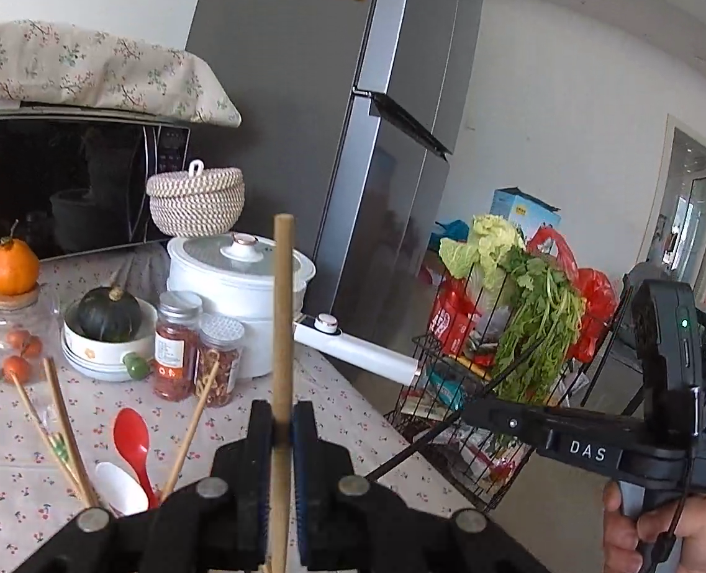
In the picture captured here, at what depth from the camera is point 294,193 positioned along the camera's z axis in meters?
0.80

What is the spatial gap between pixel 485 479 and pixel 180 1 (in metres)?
1.34

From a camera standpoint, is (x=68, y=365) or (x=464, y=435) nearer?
(x=68, y=365)

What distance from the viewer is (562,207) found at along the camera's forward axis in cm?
251.9

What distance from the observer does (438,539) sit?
0.06 metres

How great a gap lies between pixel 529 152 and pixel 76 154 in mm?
2862

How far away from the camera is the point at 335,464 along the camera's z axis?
88mm

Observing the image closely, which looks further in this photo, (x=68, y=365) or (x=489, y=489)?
(x=489, y=489)

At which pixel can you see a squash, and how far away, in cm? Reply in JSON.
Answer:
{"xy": [108, 330], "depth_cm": 43.8}

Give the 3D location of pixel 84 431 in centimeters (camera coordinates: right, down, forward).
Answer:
(-31.5, 17.3, 34.9)

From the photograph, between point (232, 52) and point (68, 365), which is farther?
point (232, 52)

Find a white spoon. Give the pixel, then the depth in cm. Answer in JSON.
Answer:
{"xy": [124, 487], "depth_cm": 20.5}

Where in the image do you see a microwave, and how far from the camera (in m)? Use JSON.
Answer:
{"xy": [61, 186], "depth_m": 0.462}

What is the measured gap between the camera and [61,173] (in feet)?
1.48

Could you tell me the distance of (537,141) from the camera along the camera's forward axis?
250.5 centimetres

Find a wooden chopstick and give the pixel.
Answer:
(280, 324)

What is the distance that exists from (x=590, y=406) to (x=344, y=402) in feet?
5.47

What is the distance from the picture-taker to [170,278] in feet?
1.71

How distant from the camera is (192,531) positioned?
0.185 ft

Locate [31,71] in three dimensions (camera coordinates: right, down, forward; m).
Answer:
(-0.409, -0.313, 0.315)

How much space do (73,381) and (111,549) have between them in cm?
50.7
